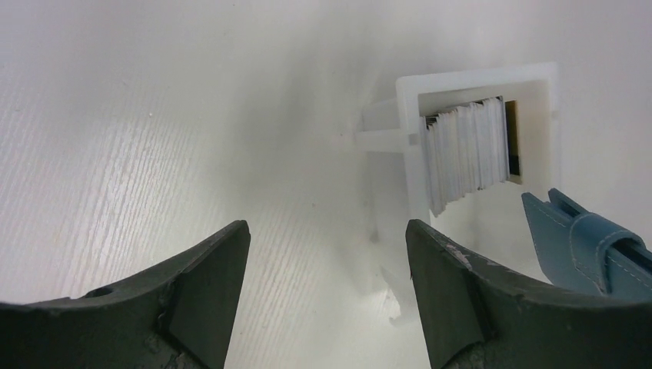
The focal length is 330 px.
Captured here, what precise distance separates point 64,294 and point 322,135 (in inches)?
7.81

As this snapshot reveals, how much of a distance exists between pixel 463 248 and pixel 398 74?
193mm

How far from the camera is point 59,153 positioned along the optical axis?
199mm

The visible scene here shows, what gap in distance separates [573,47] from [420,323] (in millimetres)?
303

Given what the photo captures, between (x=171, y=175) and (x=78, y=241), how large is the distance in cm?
6.9

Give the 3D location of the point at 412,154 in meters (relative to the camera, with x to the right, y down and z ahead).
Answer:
(0.046, -0.018, 0.188)

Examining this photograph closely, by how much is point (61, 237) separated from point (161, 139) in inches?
3.35

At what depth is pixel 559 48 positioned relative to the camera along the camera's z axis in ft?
1.03

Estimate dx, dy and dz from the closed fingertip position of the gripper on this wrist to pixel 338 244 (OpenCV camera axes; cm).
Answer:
(0.8, 2.8, 11.5)

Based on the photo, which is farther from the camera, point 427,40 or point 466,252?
point 427,40

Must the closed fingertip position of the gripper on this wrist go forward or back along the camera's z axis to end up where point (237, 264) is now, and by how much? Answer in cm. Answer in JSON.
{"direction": "back", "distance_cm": 2.2}

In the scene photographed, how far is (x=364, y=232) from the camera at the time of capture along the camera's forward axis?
0.27 m

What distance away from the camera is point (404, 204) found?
0.673ft

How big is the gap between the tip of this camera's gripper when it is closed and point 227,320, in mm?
56

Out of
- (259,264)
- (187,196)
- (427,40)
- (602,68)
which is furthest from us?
(602,68)

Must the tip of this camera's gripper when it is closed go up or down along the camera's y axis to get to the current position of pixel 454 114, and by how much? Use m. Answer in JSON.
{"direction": "up", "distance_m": 0.060}

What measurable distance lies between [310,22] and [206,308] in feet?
0.69

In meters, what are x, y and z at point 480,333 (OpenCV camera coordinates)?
(0.034, 0.034, 0.075)

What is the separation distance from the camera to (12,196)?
194 millimetres

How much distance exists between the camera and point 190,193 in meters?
0.23

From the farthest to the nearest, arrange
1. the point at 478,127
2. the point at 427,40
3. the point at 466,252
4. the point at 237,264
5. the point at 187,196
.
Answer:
the point at 427,40 → the point at 187,196 → the point at 478,127 → the point at 237,264 → the point at 466,252

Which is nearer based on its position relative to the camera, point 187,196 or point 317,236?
point 187,196

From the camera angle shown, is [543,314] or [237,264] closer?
[543,314]

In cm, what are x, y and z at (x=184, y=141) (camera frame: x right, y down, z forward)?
(-9.8, -3.0, 22.0)

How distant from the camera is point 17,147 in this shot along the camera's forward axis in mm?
192

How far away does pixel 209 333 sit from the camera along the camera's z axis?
0.10m

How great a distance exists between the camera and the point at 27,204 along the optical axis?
0.645 feet
